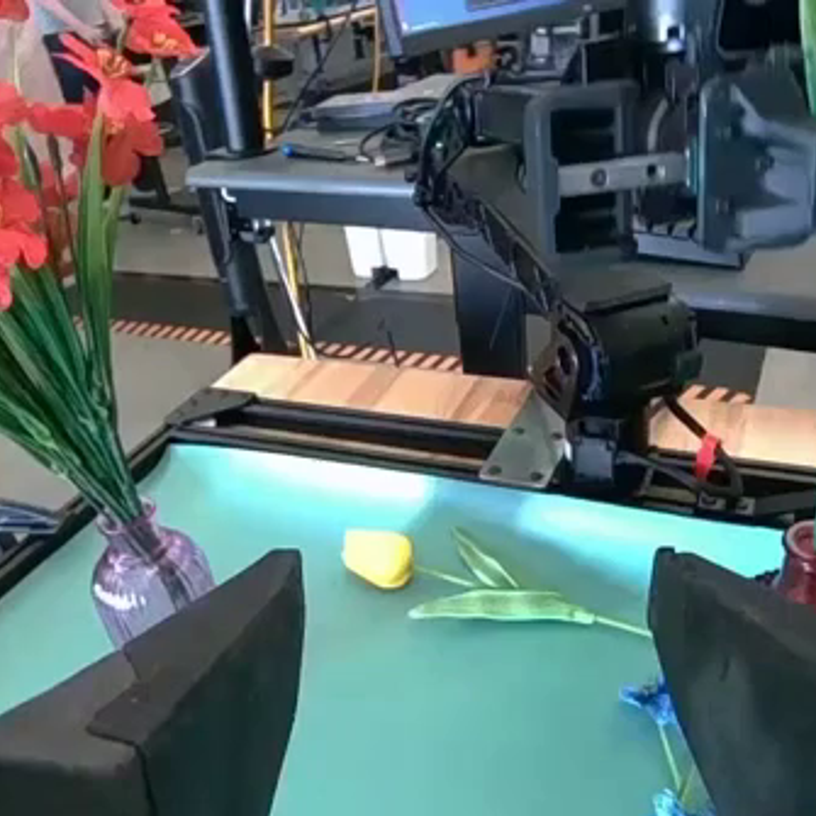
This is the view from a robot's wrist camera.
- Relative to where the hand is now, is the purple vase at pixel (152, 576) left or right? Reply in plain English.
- That's left.
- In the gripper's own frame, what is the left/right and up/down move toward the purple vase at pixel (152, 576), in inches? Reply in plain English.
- The alignment correction needed for the purple vase at pixel (152, 576) in the gripper's own frame is 5.6 inches left and 5.6 inches down.
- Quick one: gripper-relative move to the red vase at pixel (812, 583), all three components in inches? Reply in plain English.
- 6.0 inches right, 4.2 inches down and 7.3 inches forward from the fingertips.
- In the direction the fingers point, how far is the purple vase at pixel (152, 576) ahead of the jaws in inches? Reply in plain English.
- About 10.0 inches.
